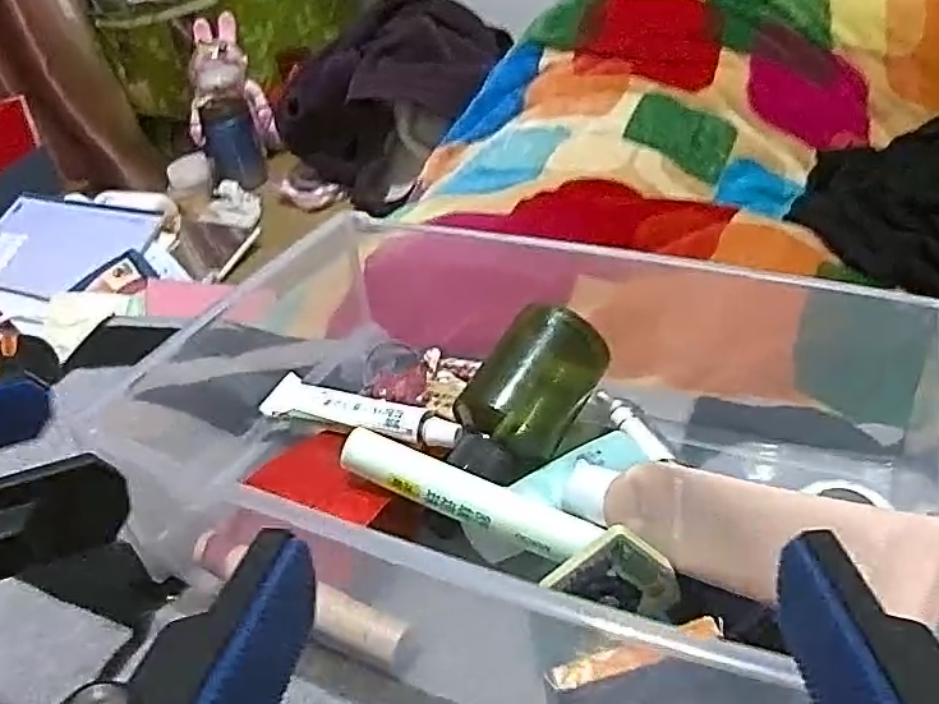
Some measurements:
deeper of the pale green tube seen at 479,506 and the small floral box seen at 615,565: The pale green tube.
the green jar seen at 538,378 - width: 1.6 inches.
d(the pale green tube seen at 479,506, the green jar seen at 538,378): 2.2 inches.
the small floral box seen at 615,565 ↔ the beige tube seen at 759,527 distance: 1.7 inches.
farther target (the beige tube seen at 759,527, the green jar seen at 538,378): The green jar.
